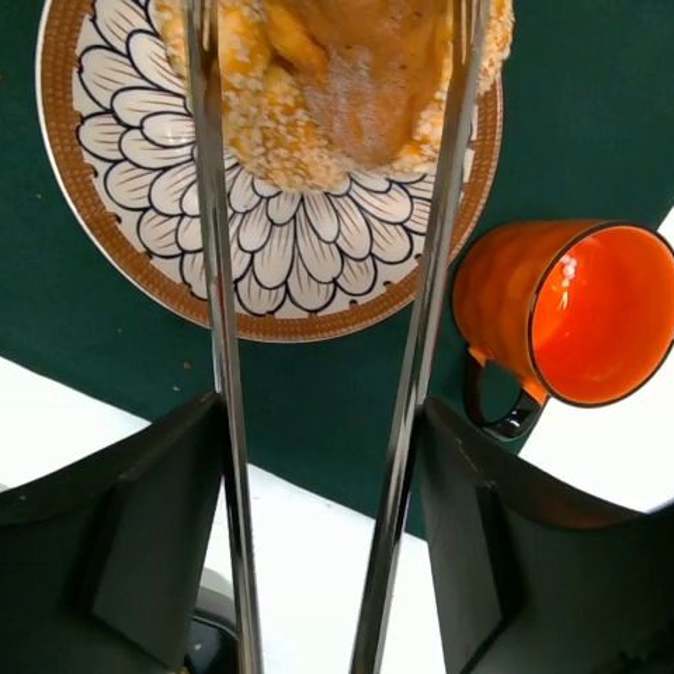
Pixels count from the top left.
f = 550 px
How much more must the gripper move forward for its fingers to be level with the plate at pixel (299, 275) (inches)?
4.8 in
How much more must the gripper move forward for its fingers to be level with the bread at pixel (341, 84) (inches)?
3.3 in
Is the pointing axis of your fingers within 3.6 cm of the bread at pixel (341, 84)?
no
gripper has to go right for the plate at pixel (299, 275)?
no
